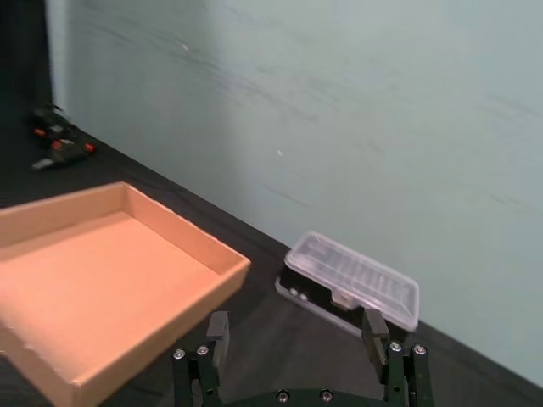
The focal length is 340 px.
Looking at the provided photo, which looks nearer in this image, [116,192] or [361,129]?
[116,192]

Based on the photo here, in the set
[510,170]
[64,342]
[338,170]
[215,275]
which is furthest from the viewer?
[338,170]

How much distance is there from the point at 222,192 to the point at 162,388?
0.629 metres

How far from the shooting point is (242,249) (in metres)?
0.449

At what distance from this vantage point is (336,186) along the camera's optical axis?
0.710 metres

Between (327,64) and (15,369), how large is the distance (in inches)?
25.34

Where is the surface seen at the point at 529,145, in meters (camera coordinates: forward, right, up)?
(0.536, 0.418, 0.095)

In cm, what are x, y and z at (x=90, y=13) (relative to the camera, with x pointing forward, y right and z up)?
(91.1, -49.7, 52.7)

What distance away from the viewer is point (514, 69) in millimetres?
521

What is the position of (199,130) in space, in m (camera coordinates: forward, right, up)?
(0.840, -0.178, 0.186)

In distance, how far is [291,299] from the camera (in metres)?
0.387

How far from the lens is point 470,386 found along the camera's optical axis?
13.95 inches

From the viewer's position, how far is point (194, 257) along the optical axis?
0.400m

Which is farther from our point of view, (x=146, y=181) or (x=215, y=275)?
(x=146, y=181)

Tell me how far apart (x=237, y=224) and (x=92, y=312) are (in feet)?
0.804

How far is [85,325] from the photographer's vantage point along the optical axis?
0.276 metres

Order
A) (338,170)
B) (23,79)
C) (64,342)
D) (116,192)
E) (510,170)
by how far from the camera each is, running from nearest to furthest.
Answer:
1. (64,342)
2. (116,192)
3. (510,170)
4. (338,170)
5. (23,79)

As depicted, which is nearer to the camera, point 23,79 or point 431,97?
point 431,97

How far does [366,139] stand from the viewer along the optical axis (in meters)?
0.656

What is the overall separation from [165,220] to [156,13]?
65.1 centimetres

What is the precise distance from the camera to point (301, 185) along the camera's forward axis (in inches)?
29.40

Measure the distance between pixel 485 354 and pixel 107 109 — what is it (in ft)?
3.678

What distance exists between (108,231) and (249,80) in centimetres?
48.7
